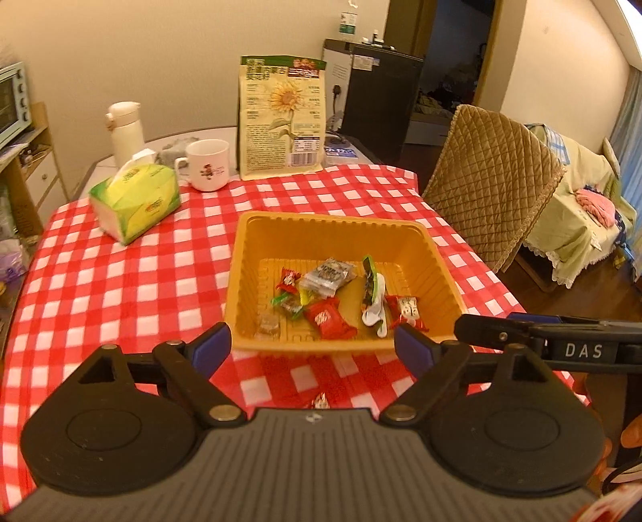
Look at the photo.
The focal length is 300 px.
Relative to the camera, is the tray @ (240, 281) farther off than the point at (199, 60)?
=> no
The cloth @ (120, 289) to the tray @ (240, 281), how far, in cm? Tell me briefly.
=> The vector from the cloth @ (120, 289) to the tray @ (240, 281) has a length of 19.4 centimeters.
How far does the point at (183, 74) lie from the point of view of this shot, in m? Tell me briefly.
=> From where the picture was taken, the point at (183, 74) is about 0.950 meters away.
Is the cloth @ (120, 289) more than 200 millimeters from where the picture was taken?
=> yes
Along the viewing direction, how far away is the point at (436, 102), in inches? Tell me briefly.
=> The range from the camera to the point at (436, 102) is 118.3 inches.
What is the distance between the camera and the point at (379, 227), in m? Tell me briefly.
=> Relative to the camera, the point at (379, 227) sits at a depth of 0.429 meters.
